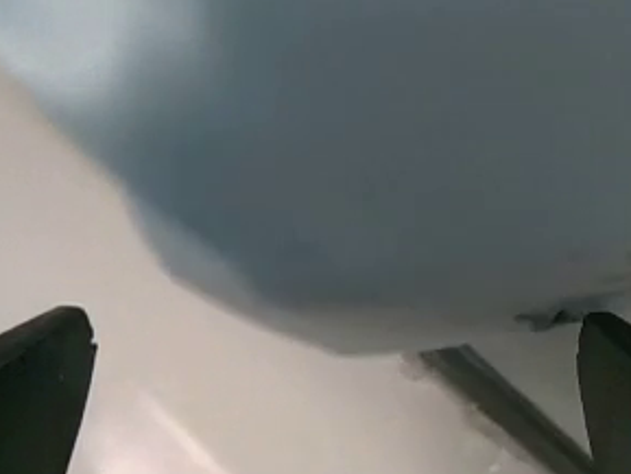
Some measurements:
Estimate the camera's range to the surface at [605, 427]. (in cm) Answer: 13.2 cm
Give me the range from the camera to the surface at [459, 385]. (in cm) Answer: 23.8 cm
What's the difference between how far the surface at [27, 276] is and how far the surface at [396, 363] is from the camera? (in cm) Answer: 9.3 cm
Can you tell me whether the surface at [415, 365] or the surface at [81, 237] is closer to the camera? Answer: The surface at [415, 365]
